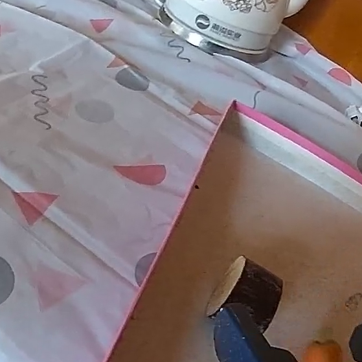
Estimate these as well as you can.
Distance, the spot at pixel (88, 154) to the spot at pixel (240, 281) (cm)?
13.6 cm
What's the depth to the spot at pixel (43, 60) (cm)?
33.0 cm
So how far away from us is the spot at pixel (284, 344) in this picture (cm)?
21.4 cm
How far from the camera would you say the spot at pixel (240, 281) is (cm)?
18.8 cm
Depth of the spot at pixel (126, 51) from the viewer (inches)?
15.2 in
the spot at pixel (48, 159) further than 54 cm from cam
no
